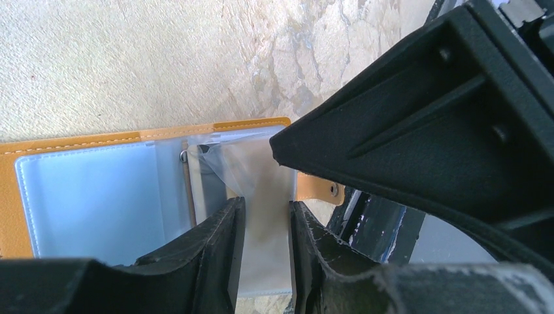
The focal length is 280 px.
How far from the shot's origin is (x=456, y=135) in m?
0.091

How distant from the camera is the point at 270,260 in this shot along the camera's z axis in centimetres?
15.5

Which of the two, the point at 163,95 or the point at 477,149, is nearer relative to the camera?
the point at 477,149

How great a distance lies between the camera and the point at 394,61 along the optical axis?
0.093 metres

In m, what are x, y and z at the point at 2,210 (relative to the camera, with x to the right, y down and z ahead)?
(-0.110, 0.021, 0.111)

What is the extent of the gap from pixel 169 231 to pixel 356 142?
0.111 m

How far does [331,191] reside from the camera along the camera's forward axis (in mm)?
172

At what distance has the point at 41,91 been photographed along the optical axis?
117 mm

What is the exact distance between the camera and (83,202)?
0.127 metres

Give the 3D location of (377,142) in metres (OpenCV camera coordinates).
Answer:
(0.035, -0.006, 0.101)

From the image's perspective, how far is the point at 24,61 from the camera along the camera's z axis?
0.113 m

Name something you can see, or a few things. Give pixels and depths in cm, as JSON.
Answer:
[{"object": "light blue card", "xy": [91, 195], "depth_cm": 12.9}]

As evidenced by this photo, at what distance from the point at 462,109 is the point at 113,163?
0.483 feet

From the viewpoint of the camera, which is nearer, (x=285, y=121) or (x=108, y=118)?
(x=108, y=118)

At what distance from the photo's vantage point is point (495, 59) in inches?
3.04

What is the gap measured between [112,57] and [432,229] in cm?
38.7

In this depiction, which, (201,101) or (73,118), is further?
(201,101)
